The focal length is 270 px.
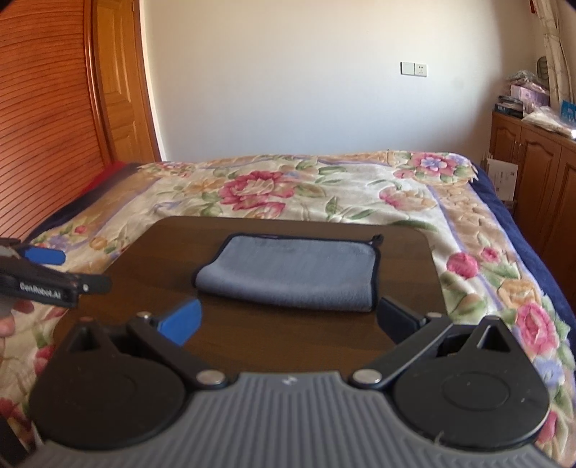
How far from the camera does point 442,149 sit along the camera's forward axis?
4.890ft

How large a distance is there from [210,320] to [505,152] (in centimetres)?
175.3

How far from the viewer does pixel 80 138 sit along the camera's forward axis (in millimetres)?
774

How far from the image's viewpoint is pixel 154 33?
141.6cm

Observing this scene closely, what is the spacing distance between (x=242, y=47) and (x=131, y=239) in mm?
1506

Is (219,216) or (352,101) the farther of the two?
(352,101)

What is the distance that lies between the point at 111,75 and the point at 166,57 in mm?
463

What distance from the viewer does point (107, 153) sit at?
3.031 feet

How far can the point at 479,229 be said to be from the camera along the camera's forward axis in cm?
51.6

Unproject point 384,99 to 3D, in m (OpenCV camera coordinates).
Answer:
(0.588, -0.860, 1.435)

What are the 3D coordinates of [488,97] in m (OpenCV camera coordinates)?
(1.297, -0.910, 1.197)

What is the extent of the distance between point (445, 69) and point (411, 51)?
245 millimetres

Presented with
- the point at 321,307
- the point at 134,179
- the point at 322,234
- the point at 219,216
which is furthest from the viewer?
the point at 134,179

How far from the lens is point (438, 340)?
0.233 ft

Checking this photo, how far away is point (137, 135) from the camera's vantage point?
1662 millimetres

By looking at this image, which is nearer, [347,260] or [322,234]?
[347,260]

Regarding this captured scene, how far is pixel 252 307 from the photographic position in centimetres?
38.9

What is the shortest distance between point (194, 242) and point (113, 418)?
55.9cm

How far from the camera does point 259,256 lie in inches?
19.09

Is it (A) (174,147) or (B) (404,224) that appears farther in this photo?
(A) (174,147)

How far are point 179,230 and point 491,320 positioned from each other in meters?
0.645

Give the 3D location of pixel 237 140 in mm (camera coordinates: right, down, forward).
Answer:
(-383, -693, 1804)

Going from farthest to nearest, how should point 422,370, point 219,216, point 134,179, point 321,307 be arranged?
point 134,179
point 219,216
point 321,307
point 422,370
